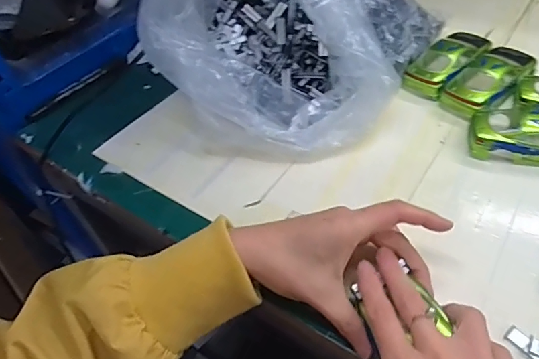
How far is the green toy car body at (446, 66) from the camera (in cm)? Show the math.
Endpoints: (411, 92), (471, 33)
Actual size ≈ 9.6 cm
Apparent size = √((471 − 411)² + (92 − 33)²) = 84 px
Focal length ≈ 440 px
Depth = focal length × actual size ÷ apparent size = 440 × 9.6 ÷ 84 = 50.3 cm
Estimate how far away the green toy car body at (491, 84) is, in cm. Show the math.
Endpoints: (443, 107), (523, 52)
Actual size ≈ 10.3 cm
Apparent size = √((523 − 443)² + (107 − 52)²) = 97 px
Depth = focal length × actual size ÷ apparent size = 440 × 10.3 ÷ 97 = 46.7 cm
